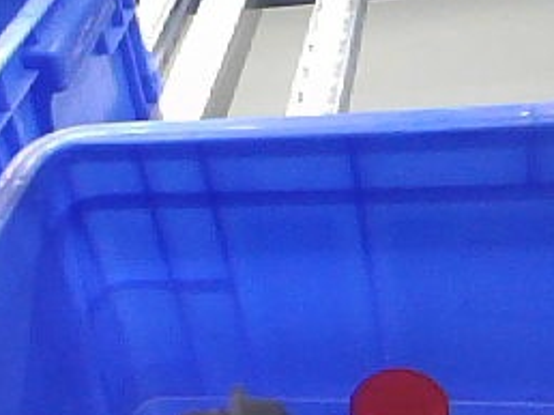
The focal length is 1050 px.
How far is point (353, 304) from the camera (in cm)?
46.4
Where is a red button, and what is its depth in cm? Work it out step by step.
Position in the image: (400, 407)
Endpoints: (351, 408), (447, 408)
Size in the image = 447 - 351 = 96 px
Actual size ~ 3.7 cm
Depth = focal length * actual size / size in the image = 1050 * 3.7 / 96 = 40.5 cm
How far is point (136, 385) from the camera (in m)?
0.517
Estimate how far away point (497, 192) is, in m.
0.415
